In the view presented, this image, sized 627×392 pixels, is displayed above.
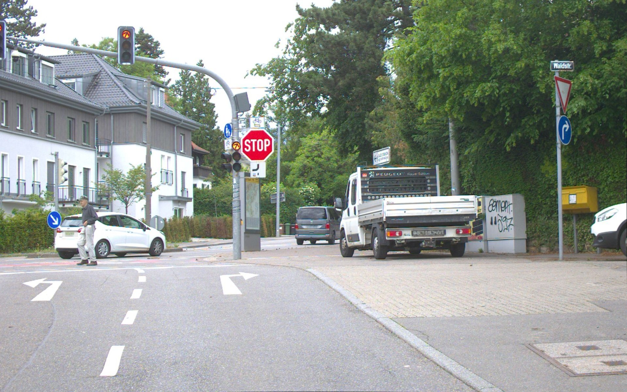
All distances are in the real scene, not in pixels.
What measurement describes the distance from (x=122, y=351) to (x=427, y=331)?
298 cm

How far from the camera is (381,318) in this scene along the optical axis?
12072 mm

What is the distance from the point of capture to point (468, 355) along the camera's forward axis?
959cm

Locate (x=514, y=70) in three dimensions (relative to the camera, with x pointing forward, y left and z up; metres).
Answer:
(24.15, -4.39, 2.61)

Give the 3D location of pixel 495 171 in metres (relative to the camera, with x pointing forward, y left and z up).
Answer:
(27.93, -4.60, 0.52)

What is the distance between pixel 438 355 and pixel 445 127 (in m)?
20.6

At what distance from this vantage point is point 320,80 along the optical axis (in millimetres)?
38914

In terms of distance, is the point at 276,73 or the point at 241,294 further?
the point at 276,73

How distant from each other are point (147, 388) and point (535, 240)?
1979cm

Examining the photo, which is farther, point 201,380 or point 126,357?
point 126,357

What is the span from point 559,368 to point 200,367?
9.48ft

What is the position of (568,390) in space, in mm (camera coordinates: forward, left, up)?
(7884, -1809, -1391)

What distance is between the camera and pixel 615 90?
22907 mm

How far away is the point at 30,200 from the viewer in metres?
63.1

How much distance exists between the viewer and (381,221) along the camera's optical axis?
25553mm

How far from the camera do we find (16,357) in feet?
31.4

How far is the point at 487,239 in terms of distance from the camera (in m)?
28.1

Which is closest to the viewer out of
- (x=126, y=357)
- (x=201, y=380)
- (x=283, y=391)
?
(x=283, y=391)

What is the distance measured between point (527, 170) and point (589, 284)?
469 inches

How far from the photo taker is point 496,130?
27.6m

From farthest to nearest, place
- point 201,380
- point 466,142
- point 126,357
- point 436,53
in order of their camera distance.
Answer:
point 466,142 → point 436,53 → point 126,357 → point 201,380

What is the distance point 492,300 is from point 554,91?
1125cm

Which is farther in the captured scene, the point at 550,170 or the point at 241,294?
the point at 550,170
